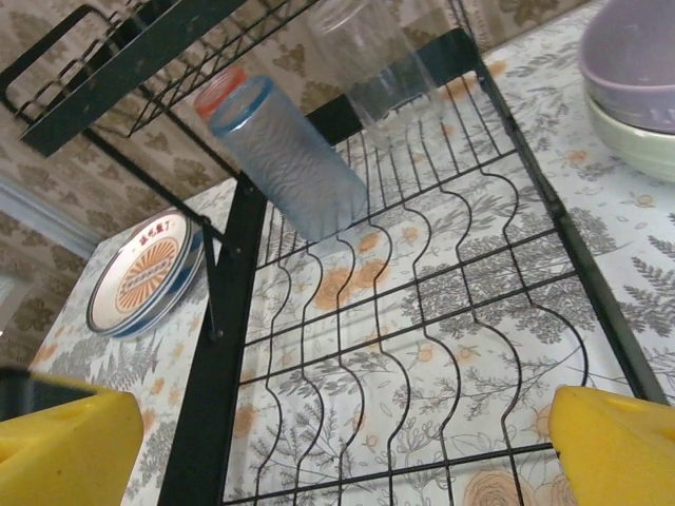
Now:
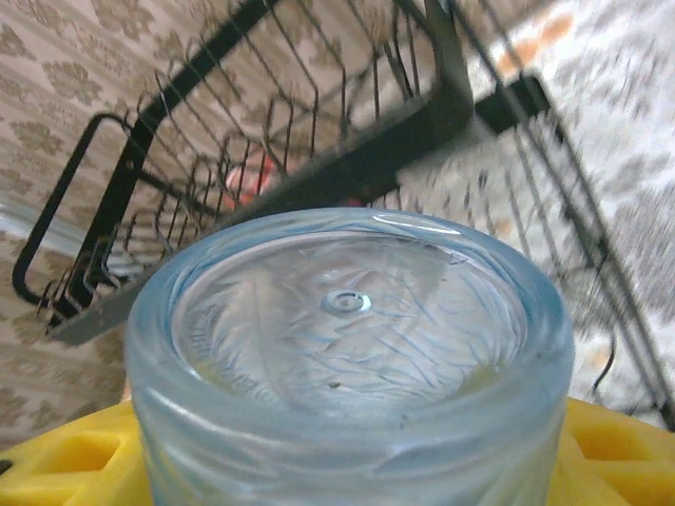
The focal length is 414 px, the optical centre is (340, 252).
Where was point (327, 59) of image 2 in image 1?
[290, 63]
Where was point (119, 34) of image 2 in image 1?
out of view
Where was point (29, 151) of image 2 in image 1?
out of view
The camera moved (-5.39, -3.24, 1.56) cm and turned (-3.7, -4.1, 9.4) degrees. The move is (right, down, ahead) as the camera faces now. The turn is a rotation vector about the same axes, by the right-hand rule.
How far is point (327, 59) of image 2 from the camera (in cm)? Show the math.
Same point in image 1: (290, 63)
Lens distortion: small
Corrected for the turn = (290, 63) rotated by (3.7, 4.1, -9.4) degrees = (286, 40)
Parallax in x = 286 - 327 = -41 px
Pixels from centre = 286 - 340 = -54 px
Depth = (focal length * move right - pixels from centre * move ahead) / parallax = (414 * (-5.39) - (-54) * 1.56) / (-41) = (-2231.46 - (-84.24)) / (-41) = -2147.22 / (-41) = 52.4 cm
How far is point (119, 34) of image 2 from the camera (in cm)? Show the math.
Same point in image 1: out of view, so can't triangulate
Estimated depth ≈ 49.0 cm
